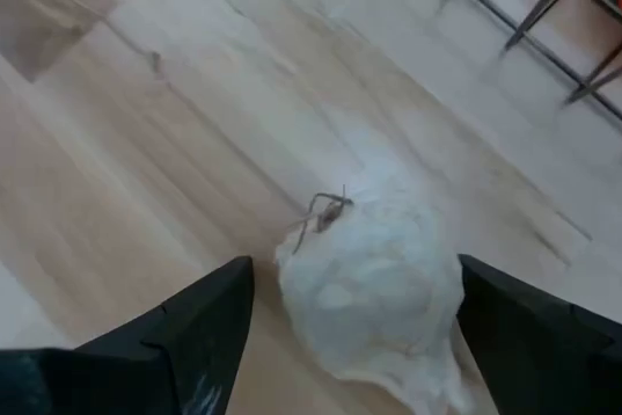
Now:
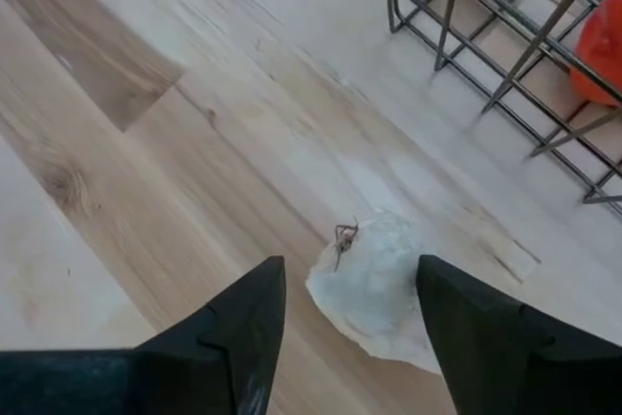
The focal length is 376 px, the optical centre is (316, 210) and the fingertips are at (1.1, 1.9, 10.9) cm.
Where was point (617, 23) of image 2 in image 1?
out of view
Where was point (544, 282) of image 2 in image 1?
[599, 263]
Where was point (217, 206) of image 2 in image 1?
[163, 180]
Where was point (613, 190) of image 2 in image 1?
out of view
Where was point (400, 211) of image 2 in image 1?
[407, 176]
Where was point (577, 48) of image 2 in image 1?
out of view
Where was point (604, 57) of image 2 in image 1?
out of view
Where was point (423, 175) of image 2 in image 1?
[435, 129]
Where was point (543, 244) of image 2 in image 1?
[592, 214]
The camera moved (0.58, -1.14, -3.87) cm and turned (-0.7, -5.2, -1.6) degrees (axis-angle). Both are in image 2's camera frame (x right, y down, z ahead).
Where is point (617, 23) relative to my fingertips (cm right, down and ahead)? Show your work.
In image 1: out of view, so can't triangulate
Estimated depth ≈ 11.6 cm
Right of the camera = (x − centre x) × depth ÷ focal length = (617 − 316) × 11.6 ÷ 376 = 9.3 cm
Down from the camera = (y − centre y) × depth ÷ focal length = (23 − 210) × 11.6 ÷ 376 = -5.8 cm
From the fingertips = (right, down, depth) − fingertips = (9.3, -5.8, 11.6) − (1.1, 1.9, 10.9) = (8.2, -7.7, 0.7) cm
Between the fingers? no
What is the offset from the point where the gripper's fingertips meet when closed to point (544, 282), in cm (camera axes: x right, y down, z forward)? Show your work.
In image 1: (599, 263)
Lens distortion: small
With the camera's turn undone = (599, 263) rotated by (0.7, 5.2, 1.6) degrees = (654, 271)
Shift in x = 654 − 544 = 110 px
Pixels from centre = 654 − 316 = 338 px
Depth = (focal length × move right − pixels from centre × move ahead) ÷ shift = (376 × 0.58 − 338 × (-3.87)) ÷ 110 = (218.08 − (-1308.06)) ÷ 110 = 1526.14 ÷ 110 = 13.9 cm
Right of the camera = (x − centre x) × depth ÷ focal length = (544 − 316) × 13.9 ÷ 376 = 8.4 cm
Down from the camera = (y − centre y) × depth ÷ focal length = (282 − 210) × 13.9 ÷ 376 = 2.7 cm
From the fingertips = (right, down, depth) − fingertips = (8.4, 2.7, 13.9) − (1.1, 1.9, 10.9) = (7.3, 0.8, 3.0) cm
Between the fingers? no
